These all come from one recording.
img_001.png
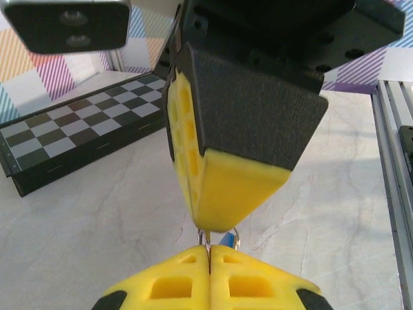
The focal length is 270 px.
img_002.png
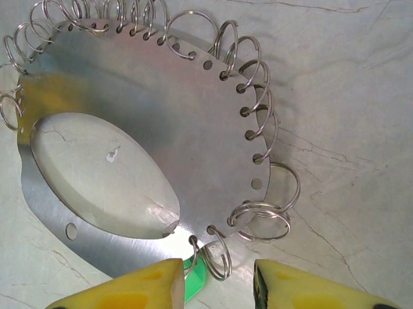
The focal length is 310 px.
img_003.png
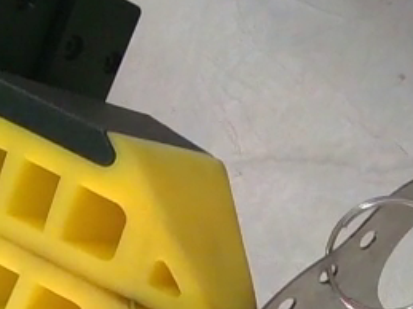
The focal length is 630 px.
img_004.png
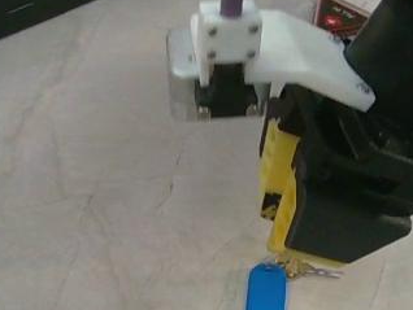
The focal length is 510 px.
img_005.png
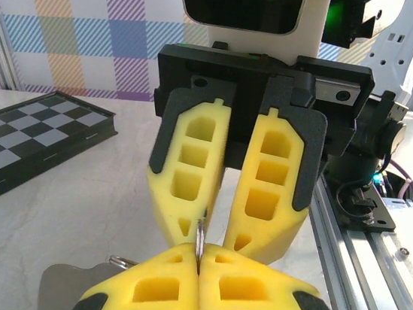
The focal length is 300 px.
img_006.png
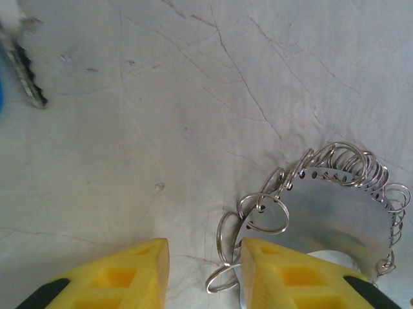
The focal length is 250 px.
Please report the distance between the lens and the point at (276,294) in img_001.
0.062m
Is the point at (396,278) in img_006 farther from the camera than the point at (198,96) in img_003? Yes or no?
No
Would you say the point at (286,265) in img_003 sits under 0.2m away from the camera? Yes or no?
No
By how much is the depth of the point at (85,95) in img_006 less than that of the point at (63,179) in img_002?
0.106m
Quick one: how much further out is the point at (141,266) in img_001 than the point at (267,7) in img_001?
0.205m
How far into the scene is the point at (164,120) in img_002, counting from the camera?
0.139m
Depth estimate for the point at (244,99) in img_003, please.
0.395m
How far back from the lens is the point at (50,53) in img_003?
0.155m
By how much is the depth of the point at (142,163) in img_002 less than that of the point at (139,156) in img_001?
0.305m
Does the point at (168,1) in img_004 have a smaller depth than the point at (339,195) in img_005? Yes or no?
No
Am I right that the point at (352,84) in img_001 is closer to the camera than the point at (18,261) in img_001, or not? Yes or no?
No
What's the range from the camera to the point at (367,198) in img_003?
0.313m
